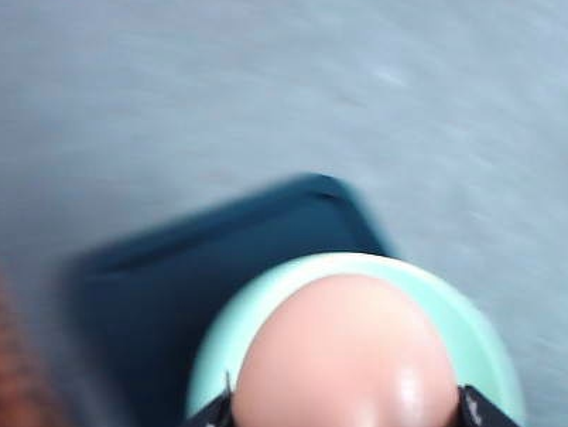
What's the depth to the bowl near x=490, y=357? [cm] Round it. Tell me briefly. Around 28 centimeters.
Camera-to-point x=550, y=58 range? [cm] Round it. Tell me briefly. Maybe 50 centimeters.
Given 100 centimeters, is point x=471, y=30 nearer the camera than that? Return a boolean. True
